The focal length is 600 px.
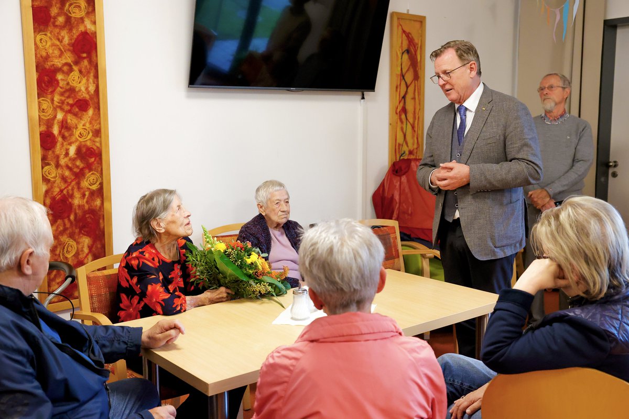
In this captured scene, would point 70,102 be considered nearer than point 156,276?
No

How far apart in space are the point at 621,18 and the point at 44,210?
4.92 metres

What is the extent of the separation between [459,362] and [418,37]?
3.46 m

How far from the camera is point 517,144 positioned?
2785 millimetres

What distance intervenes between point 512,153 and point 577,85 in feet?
9.27

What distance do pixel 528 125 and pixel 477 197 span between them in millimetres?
405

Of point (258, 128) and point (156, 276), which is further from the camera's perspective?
point (258, 128)

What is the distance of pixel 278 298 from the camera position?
2.53m

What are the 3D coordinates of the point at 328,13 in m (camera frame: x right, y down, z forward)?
(0.10, -1.35, 4.12)

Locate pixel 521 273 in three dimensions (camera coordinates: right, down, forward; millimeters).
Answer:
(1607, 495, 4648)

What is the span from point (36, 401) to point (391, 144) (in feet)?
12.3

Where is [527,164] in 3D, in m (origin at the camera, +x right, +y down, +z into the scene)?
(0.98, -0.21, 2.75)

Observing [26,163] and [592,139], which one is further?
[592,139]

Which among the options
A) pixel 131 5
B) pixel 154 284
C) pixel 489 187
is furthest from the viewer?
pixel 131 5

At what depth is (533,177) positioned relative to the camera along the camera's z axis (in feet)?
9.14

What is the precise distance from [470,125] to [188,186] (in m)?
1.76

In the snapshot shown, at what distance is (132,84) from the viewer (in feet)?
11.2

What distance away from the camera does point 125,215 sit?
3477mm

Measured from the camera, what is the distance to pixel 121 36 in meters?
3.34

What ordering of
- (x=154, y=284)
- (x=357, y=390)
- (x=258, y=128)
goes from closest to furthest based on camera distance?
(x=357, y=390) < (x=154, y=284) < (x=258, y=128)

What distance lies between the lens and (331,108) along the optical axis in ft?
14.4

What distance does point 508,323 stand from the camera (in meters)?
1.52

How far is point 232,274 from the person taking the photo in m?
2.41
